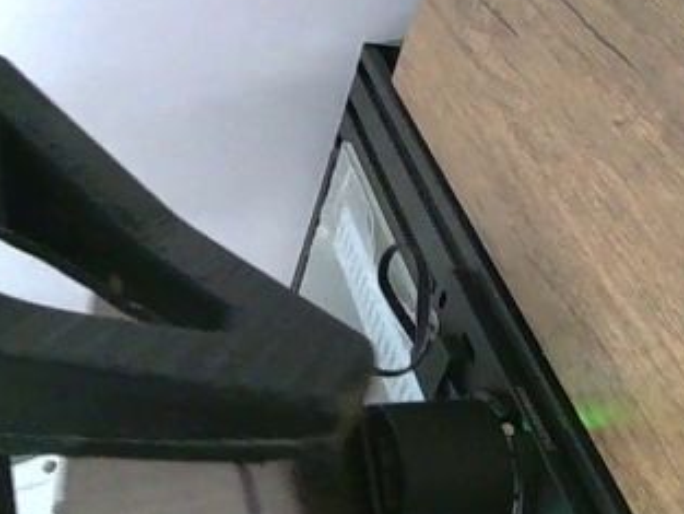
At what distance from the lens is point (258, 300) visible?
0.307ft

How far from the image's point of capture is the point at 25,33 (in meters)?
0.511

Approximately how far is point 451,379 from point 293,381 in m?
0.336

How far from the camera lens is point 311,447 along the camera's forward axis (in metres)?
0.081

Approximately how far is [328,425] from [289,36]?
1.630ft

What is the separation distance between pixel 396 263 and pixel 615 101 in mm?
204

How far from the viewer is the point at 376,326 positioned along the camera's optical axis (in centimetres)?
52.4

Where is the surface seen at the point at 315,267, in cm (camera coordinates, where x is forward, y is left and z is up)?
(64.4, 1.9, -0.8)

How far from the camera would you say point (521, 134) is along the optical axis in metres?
0.378

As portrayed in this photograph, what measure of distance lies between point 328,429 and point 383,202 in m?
0.449

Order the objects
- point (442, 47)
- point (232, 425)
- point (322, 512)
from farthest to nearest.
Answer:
point (442, 47)
point (322, 512)
point (232, 425)

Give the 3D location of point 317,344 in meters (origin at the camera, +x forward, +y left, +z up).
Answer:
(0.088, 0.002, -0.009)

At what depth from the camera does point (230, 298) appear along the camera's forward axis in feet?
0.303

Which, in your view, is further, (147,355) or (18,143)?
(18,143)

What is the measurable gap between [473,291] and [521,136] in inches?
3.08

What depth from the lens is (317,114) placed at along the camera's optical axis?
597 mm

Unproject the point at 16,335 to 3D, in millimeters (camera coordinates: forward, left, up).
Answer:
(78, 29, -7)

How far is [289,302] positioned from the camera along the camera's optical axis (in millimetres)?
95

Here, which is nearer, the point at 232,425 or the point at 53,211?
the point at 232,425

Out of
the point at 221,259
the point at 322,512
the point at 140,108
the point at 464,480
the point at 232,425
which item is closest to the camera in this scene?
the point at 232,425

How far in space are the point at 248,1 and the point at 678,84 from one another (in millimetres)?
314

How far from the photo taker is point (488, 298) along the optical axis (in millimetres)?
403

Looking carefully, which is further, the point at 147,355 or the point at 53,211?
the point at 53,211
